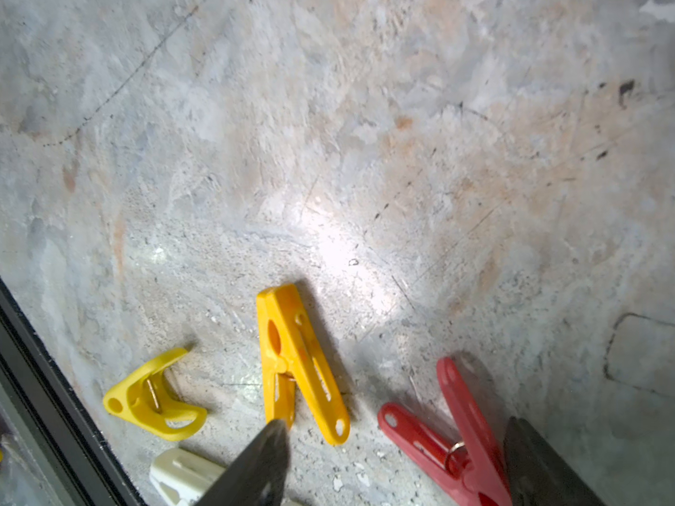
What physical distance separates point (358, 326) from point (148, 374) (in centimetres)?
9.8

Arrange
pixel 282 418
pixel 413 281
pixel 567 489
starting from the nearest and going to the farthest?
pixel 567 489
pixel 413 281
pixel 282 418

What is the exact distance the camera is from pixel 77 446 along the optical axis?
0.209 metres

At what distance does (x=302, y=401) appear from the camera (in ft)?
0.423

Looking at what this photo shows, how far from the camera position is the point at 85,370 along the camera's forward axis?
0.197 m

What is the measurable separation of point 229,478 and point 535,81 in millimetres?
118

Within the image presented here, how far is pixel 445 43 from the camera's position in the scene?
88 mm

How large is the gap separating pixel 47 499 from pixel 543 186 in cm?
32.2

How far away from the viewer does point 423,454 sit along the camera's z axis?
101 millimetres

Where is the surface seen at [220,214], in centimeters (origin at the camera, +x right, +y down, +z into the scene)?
(-4.5, -1.4, 13.6)

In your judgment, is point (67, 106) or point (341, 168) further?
point (67, 106)

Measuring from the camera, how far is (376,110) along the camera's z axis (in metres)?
0.100

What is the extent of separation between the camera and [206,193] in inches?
5.46

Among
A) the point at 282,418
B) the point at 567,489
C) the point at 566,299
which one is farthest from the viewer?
the point at 282,418

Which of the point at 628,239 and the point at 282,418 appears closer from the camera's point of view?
the point at 628,239

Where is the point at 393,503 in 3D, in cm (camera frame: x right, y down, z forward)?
(2.1, 8.7, 11.5)

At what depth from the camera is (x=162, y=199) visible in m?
0.151

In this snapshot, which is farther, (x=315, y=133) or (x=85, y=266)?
(x=85, y=266)

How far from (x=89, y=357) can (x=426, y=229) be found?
0.194m

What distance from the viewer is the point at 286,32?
11.2cm

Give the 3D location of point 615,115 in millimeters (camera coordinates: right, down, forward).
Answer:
(70, -32, 70)

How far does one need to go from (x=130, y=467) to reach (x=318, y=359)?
5.67 inches
